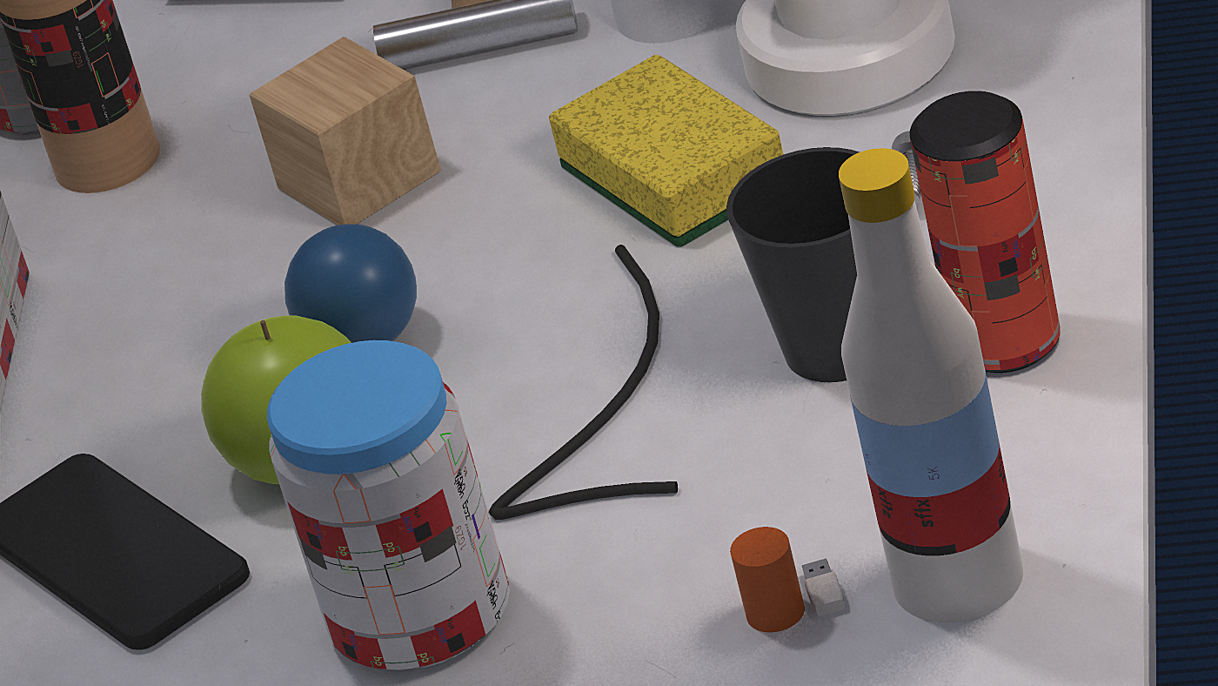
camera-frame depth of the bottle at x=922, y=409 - 1.87 m
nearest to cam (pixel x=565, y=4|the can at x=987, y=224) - The can at x=987, y=224
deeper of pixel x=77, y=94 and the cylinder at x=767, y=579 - Pixel x=77, y=94
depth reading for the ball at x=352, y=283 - 2.15 m
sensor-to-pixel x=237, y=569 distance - 2.06 m
